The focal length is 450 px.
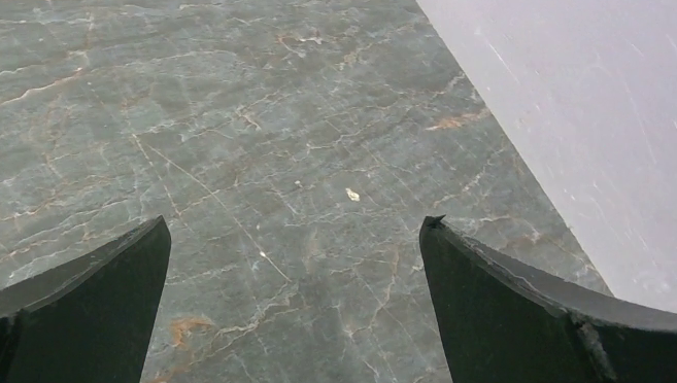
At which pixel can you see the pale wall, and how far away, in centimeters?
(585, 83), 33.7 centimeters

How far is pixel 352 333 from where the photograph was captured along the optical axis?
0.747ft

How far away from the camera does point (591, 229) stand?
33.0 cm

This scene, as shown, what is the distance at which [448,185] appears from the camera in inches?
12.08

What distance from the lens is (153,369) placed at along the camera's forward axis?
189mm

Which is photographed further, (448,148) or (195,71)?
(448,148)

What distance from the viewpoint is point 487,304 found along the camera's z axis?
0.10 meters

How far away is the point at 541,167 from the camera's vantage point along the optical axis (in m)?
0.36

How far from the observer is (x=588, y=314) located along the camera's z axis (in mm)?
75

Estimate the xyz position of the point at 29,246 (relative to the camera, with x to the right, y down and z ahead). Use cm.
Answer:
(-14.7, 2.6, 20.0)

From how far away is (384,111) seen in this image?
33.0 cm

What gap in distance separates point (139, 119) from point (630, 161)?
0.32 metres

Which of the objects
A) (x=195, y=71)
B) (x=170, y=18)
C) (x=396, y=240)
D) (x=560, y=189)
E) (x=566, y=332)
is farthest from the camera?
(x=560, y=189)

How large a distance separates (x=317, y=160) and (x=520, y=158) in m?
0.16

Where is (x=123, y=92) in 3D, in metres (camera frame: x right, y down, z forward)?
(-0.136, -0.063, 0.268)

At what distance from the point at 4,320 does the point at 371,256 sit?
205 millimetres

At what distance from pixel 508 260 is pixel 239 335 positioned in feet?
0.47

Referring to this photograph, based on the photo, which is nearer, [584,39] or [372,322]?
[372,322]
